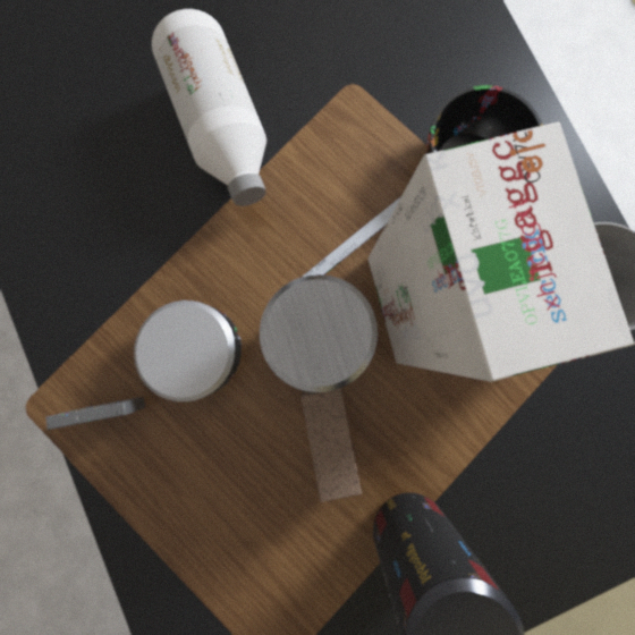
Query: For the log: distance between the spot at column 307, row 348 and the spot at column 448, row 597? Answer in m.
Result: 0.155
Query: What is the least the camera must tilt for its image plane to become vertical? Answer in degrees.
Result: 85
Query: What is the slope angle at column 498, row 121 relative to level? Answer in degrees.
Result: 60
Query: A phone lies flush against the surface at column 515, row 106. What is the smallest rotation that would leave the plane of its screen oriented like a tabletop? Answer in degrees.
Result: 85
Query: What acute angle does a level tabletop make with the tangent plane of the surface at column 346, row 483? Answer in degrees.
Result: 0
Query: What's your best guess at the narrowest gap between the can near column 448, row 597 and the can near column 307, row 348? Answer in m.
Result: 0.118
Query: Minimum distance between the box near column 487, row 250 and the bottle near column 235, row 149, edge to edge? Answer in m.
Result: 0.107
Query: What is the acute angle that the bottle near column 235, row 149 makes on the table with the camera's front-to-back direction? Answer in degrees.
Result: 19
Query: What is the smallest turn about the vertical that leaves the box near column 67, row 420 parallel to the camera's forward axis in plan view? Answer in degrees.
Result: 82
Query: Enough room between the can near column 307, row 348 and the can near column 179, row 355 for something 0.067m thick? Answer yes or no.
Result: No
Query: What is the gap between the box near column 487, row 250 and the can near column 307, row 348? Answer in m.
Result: 0.027
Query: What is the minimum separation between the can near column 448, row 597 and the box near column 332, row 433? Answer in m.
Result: 0.036
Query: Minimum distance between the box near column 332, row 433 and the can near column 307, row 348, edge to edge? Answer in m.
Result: 0.007
